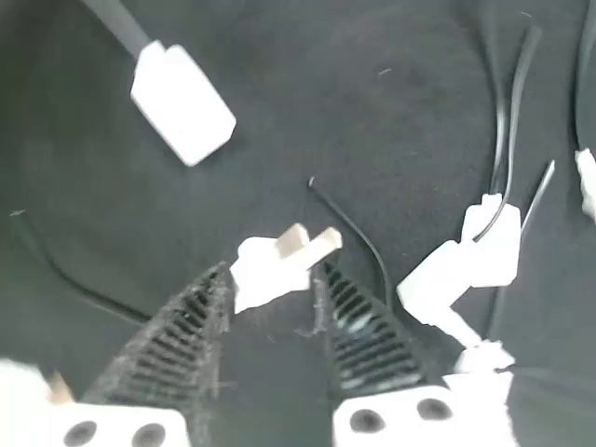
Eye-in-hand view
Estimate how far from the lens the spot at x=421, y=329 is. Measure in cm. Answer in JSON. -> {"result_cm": 29.5}
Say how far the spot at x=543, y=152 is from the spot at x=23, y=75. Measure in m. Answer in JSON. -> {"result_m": 0.306}
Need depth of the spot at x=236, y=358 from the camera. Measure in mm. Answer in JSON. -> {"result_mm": 278}
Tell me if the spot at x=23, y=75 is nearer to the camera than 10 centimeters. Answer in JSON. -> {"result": false}
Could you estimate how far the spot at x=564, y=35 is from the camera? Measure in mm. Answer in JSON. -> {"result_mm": 258}
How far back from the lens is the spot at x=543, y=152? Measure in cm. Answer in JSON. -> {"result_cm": 27.6}
